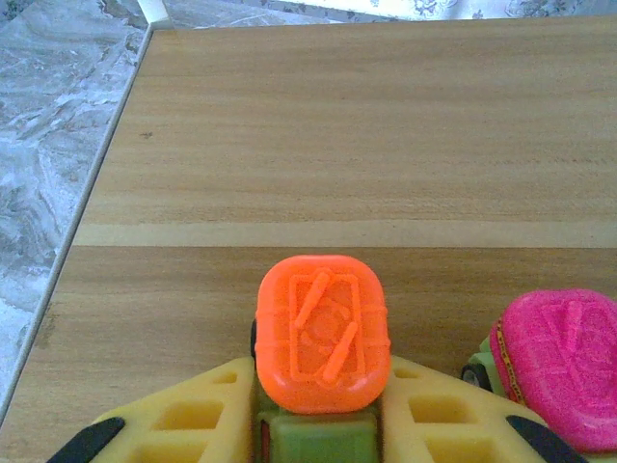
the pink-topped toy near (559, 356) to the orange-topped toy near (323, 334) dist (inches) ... 1.8
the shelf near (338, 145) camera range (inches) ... 5.5
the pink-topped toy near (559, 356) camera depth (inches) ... 2.8
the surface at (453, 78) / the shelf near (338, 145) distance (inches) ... 2.3
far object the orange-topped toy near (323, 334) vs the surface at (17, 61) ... surface at (17, 61)
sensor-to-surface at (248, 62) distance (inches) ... 6.5
